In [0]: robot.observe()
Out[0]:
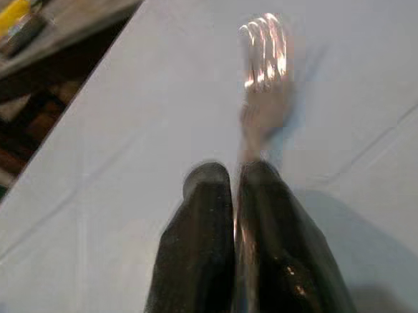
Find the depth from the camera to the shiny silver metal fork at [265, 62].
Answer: The shiny silver metal fork at [265, 62] appears at a camera distance of 14.9 cm.
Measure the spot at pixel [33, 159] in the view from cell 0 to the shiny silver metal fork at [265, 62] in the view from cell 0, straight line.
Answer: A straight line from the spot at pixel [33, 159] in the view from cell 0 to the shiny silver metal fork at [265, 62] in the view from cell 0 would be 20.9 cm long.
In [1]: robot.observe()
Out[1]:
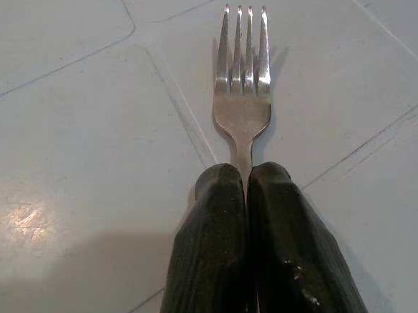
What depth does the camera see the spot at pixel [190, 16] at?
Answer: The scene depth at the spot at pixel [190, 16] is 13.6 cm.
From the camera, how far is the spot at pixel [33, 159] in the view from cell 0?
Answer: The estimated depth of the spot at pixel [33, 159] in the view from cell 0 from the camera is 24.6 cm.
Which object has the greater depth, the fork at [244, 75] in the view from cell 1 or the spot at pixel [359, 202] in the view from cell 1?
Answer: Seen from the camera, of the fork at [244, 75] in the view from cell 1 and the spot at pixel [359, 202] in the view from cell 1 the further one is the fork at [244, 75] in the view from cell 1.
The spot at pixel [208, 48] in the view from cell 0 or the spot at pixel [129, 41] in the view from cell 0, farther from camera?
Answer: In terms of distance to the camera, between the spot at pixel [208, 48] in the view from cell 0 and the spot at pixel [129, 41] in the view from cell 0 the larger belongs to the spot at pixel [129, 41] in the view from cell 0.
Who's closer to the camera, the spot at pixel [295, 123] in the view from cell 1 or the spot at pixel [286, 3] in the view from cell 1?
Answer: Measured from the camera, the closer of the spot at pixel [295, 123] in the view from cell 1 and the spot at pixel [286, 3] in the view from cell 1 is the spot at pixel [295, 123] in the view from cell 1.
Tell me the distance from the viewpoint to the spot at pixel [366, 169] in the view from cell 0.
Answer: The camera sees the spot at pixel [366, 169] in the view from cell 0 at a depth of 9.3 cm.
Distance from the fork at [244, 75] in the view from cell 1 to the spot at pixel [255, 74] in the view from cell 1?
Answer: The vector from the spot at pixel [255, 74] in the view from cell 1 to the fork at [244, 75] in the view from cell 1 has a length of 0.5 cm.
